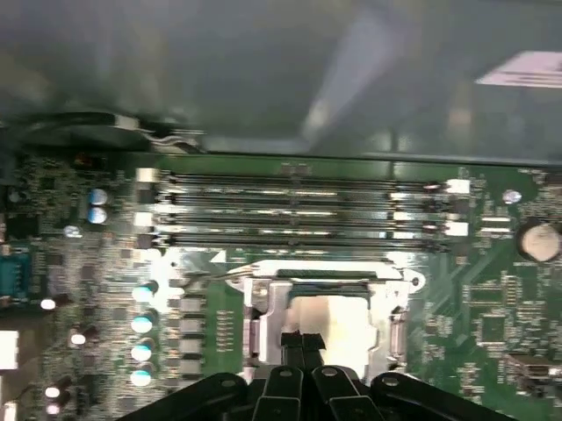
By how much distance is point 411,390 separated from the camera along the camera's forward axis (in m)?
0.104

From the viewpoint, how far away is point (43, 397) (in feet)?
0.569

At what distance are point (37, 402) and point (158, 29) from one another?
0.639 feet

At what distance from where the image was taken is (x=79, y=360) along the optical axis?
176mm

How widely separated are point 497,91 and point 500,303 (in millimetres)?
146

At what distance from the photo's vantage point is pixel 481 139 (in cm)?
13.9

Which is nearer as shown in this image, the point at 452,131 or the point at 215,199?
the point at 452,131

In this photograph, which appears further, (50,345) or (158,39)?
(50,345)

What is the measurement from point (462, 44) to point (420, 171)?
4.97 inches

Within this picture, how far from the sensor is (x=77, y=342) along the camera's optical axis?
0.541 feet

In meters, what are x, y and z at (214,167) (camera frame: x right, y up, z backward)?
(-0.034, 0.024, -0.178)

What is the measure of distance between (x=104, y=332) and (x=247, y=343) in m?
0.074

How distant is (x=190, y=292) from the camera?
178 mm

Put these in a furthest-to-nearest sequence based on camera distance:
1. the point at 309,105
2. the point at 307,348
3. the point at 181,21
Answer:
the point at 307,348 → the point at 309,105 → the point at 181,21

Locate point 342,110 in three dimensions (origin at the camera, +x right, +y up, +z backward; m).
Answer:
(0.020, 0.033, -0.111)

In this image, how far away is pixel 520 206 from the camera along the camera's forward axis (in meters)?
0.189

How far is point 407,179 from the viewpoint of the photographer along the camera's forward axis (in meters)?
0.183

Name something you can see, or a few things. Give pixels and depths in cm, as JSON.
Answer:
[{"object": "cpu", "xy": [338, 317], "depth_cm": 17.6}]
